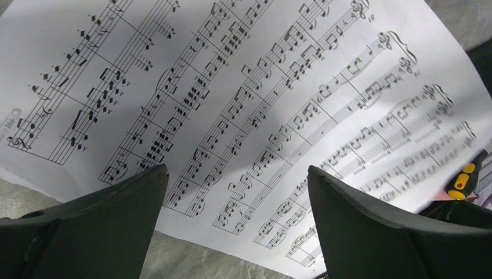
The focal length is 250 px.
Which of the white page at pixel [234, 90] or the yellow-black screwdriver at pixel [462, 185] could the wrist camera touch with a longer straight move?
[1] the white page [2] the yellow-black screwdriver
[2]
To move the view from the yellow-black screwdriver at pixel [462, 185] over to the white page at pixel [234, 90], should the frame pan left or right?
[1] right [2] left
[2]
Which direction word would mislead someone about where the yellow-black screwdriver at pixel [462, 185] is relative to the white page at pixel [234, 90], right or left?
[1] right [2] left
[2]
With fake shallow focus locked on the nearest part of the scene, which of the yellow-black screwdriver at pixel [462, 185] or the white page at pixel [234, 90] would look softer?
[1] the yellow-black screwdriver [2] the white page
[1]
